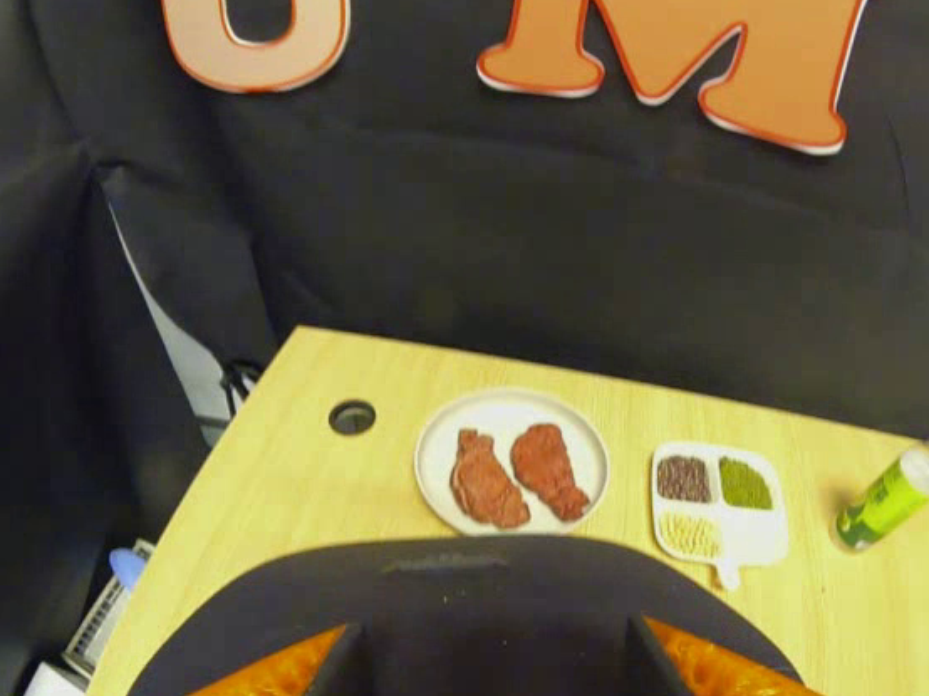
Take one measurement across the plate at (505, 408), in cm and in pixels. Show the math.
Physical size ≈ 21.4 cm
Edge pixels: (415, 461), (607, 461)
Size in pixels = 607 - 415 = 192 px
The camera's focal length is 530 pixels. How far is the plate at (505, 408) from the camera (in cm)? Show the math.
Distance from the camera = focal length · physical size / size in pixels = 530 · 21.4 / 192 = 59.1 cm
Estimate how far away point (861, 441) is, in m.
0.652
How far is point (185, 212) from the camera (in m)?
0.717
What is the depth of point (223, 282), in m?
0.868
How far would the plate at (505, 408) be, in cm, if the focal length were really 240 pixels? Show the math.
Distance from the camera = focal length · physical size / size in pixels = 240 · 21.4 / 192 = 26.8 cm
